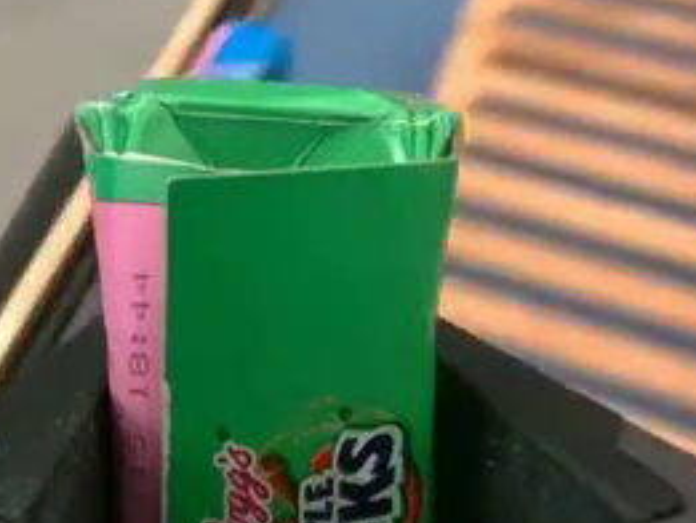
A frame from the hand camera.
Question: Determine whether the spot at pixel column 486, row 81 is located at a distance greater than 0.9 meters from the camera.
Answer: no

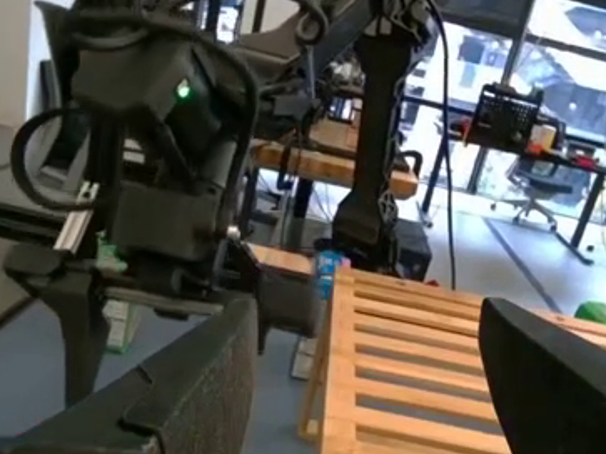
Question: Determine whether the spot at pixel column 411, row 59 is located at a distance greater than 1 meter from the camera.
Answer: no

